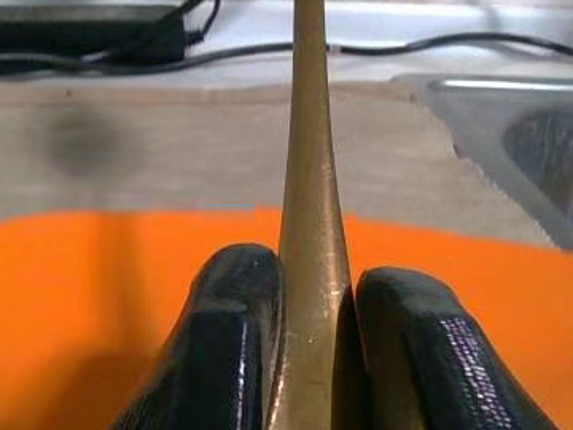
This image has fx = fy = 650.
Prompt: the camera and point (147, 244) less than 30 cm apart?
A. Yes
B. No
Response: A. Yes

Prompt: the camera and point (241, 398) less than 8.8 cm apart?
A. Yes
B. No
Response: A. Yes

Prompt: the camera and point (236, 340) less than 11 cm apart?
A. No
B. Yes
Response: B. Yes

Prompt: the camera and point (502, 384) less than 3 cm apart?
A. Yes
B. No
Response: B. No

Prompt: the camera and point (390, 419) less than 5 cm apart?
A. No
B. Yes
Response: A. No

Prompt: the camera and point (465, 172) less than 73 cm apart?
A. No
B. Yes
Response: B. Yes

